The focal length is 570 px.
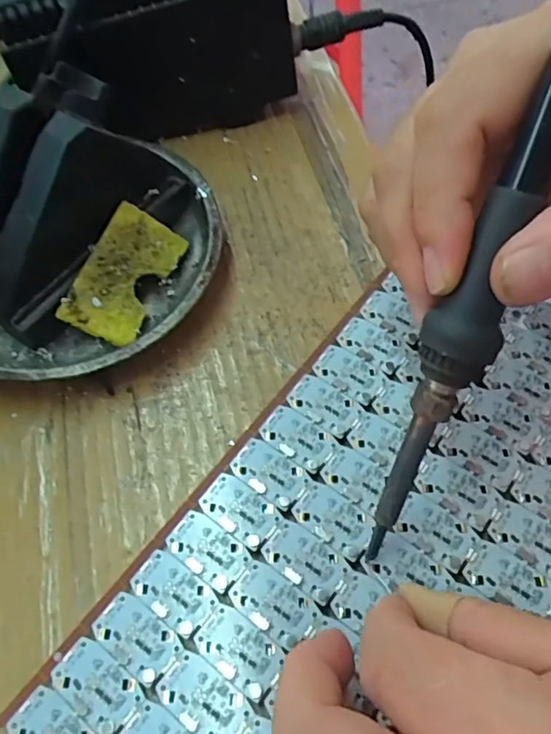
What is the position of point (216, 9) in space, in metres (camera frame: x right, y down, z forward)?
(-0.029, -0.174, 0.279)

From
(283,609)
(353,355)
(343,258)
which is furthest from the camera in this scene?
(343,258)

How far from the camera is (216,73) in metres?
0.303

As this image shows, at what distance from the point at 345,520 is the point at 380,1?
8.092 feet

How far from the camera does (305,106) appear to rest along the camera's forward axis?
0.343 m

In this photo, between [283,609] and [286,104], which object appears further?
[286,104]

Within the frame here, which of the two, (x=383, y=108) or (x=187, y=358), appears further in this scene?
(x=383, y=108)

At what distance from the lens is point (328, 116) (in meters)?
0.334

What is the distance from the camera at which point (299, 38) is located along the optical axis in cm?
31.5

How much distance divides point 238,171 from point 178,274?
0.263ft

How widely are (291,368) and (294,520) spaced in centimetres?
6.8

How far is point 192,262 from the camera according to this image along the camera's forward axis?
27.2cm

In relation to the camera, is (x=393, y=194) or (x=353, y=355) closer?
(x=393, y=194)

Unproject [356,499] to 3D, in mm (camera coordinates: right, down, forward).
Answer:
(30, 49, 213)

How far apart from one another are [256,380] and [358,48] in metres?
1.637

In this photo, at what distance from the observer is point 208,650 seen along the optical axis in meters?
0.189

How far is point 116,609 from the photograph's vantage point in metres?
0.197

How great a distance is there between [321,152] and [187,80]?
0.080 meters

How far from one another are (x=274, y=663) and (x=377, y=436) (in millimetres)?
89

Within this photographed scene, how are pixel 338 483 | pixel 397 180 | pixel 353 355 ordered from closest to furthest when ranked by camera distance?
pixel 397 180 → pixel 338 483 → pixel 353 355

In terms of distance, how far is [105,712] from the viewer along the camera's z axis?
0.181 meters

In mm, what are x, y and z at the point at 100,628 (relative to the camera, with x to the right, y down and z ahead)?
(-59, 88, 194)

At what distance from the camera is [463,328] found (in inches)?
6.42
